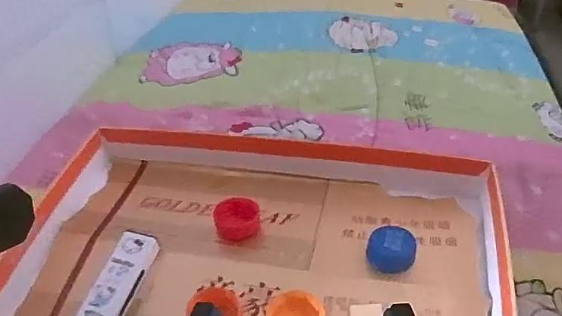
Prompt: Estimate the width of the blue cap @ (391, 248): is it below 0.013 meters? Answer yes or no.
Response: no

Prompt: Compared with the red cap @ (237, 217), is the blue cap @ (391, 248) on the right or the left in the picture?
Response: right

Prompt: In the frame, which way do you look from the white printed box @ (114, 289) to find the shallow orange-rimmed cardboard tray @ (490, 206): down or up?
Response: up

Prompt: Compared with the red cap @ (237, 217), is the white printed box @ (114, 289) further right or left in the photo?
Response: left

Prompt: Which is it in the photo: is the white printed box @ (114, 289) up or down from the red cap @ (237, 217)?
Response: down

Prompt: Given the blue cap @ (391, 248), is the shallow orange-rimmed cardboard tray @ (490, 206) left or right of it in the image?
Response: right

